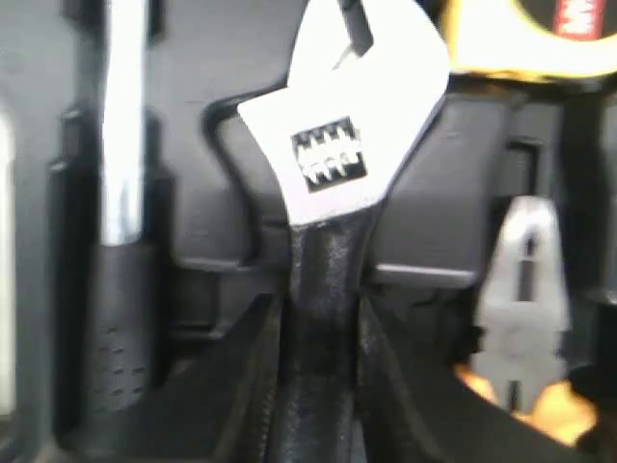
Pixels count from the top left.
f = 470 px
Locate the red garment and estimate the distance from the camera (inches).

I can't see the red garment here.

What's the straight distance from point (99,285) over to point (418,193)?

3.3 inches

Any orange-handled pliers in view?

yes

